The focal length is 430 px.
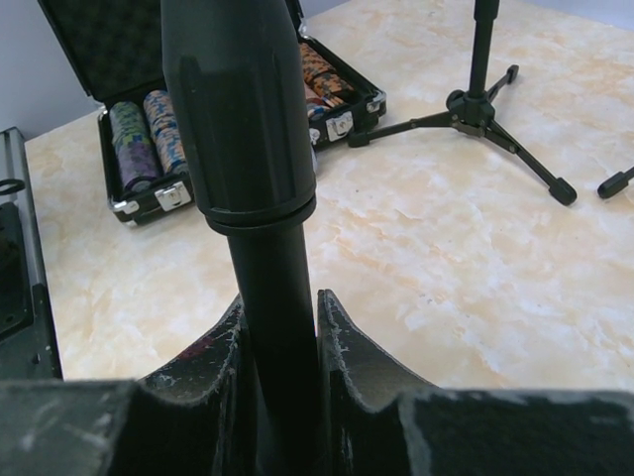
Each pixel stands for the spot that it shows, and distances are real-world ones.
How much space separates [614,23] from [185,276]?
60.5 centimetres

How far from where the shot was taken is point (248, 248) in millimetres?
93

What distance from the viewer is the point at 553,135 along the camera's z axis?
419mm

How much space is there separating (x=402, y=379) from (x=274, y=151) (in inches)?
1.91

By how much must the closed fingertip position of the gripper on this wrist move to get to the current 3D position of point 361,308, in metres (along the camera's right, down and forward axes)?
(0.041, 0.032, 0.174)

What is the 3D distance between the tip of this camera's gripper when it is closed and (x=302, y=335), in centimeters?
4.1

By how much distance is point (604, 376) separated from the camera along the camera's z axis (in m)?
0.263

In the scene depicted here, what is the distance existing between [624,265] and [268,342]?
1.020 ft

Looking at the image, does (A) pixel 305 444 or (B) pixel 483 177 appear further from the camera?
(B) pixel 483 177

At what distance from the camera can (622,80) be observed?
458mm

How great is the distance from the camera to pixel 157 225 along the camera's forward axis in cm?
42.5

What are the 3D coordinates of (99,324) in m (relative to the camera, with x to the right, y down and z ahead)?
(-0.183, 0.073, 0.352)

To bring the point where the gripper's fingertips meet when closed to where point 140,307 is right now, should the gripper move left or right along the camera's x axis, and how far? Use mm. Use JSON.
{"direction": "left", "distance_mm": 142}

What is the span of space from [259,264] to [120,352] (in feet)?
0.945

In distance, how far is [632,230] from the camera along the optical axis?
331 mm

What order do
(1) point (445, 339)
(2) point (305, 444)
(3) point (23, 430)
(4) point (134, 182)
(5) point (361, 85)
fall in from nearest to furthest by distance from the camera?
(3) point (23, 430), (2) point (305, 444), (1) point (445, 339), (4) point (134, 182), (5) point (361, 85)

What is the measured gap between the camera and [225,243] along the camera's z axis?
392 mm

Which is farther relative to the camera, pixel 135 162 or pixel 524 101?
pixel 524 101

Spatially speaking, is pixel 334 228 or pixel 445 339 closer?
pixel 445 339

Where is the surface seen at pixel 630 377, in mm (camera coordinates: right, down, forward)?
(189, 84, 261)

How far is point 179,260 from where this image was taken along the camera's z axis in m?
0.388

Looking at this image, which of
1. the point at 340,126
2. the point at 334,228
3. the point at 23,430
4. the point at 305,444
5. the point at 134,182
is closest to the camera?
the point at 23,430

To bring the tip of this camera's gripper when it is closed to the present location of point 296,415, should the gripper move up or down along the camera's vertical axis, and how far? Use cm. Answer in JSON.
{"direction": "down", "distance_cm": 2.7}

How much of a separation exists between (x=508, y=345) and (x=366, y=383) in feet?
0.809

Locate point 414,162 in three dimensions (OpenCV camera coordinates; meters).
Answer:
(0.095, -0.074, 0.424)

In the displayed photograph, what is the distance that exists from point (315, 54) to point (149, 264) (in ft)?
1.069

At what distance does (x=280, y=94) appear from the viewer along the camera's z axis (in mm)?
79
